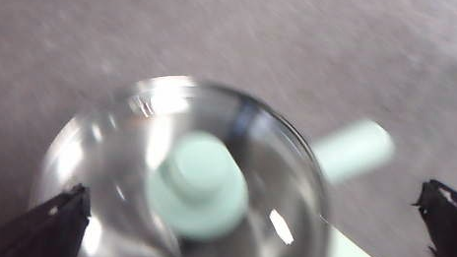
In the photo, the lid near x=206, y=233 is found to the left of the gripper.
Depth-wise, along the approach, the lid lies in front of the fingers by 75 millimeters.
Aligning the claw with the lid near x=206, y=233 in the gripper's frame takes 26 millimeters left and 72 millimeters down.
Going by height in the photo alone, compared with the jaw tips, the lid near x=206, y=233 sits lower.
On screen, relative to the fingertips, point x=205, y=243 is lower.
